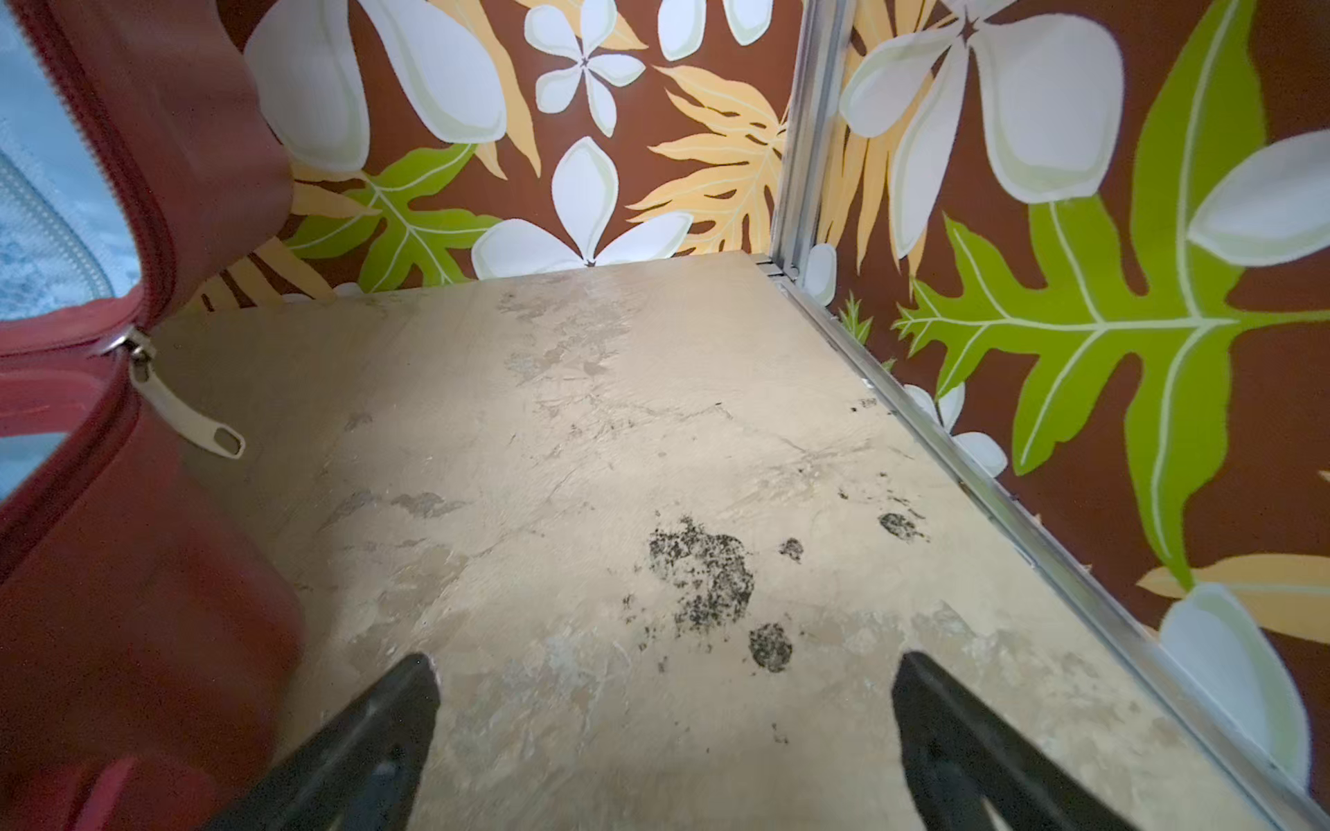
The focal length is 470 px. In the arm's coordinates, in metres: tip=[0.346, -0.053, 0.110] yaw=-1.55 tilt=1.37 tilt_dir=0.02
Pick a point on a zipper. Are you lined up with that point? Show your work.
Zipper: pixel (154, 238)
Going straight down, the gripper lands at: (664, 824)
Gap right in the image ≈ -0.141 m
Gap up in the image ≈ 0.085 m
Image right, in the arm's axes = (cos(yaw), sin(yaw)) = (cos(-1.55), sin(-1.55)) = (0.021, -1.000)
Image up, in the arm's axes = (-sin(yaw), cos(yaw)) = (1.000, 0.021)
Move = gap right × image right + gap up × image up = -0.141 × (0.021, -1.000) + 0.085 × (1.000, 0.021) = (0.082, 0.143) m
Goal = tip + move = (0.346, -0.053) + (0.082, 0.143) = (0.428, 0.090) m
Length of the move = √(0.082² + 0.143²) = 0.165 m
Lined up (within 0.02 m)? 0.165 ≥ 0.02, so no
